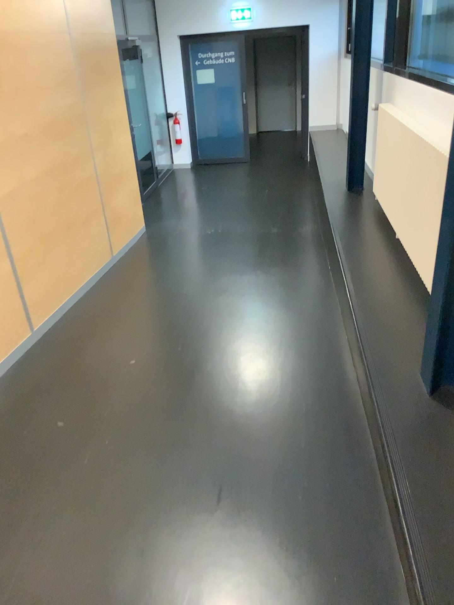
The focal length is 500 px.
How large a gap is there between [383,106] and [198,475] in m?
3.22

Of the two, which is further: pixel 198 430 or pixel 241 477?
pixel 198 430

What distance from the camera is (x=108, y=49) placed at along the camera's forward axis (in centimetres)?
439

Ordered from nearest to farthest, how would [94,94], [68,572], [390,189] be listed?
1. [68,572]
2. [390,189]
3. [94,94]

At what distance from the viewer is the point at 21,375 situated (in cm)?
294

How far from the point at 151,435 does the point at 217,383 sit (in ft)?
1.69

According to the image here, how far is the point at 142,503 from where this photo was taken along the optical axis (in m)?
1.94

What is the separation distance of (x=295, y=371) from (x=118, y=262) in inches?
100

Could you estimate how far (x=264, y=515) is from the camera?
1.85 m

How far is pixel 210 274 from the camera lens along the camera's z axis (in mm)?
4316

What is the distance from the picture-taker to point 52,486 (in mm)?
2061

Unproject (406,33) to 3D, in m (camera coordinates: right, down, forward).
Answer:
(1.45, -2.10, 4.02)

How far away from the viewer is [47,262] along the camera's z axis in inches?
138

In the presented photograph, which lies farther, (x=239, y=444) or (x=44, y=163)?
(x=44, y=163)

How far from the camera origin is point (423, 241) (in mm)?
2848

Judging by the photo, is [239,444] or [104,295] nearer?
[239,444]

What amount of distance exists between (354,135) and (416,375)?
120 inches

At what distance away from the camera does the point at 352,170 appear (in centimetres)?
481

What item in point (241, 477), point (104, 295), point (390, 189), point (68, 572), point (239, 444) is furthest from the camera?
point (104, 295)

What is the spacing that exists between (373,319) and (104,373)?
1.55 m

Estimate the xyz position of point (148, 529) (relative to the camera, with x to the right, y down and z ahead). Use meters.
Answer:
(-0.28, 0.85, 1.82)

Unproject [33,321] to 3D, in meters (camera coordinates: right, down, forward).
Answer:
(-1.28, 0.17, 3.32)

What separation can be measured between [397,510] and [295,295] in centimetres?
215
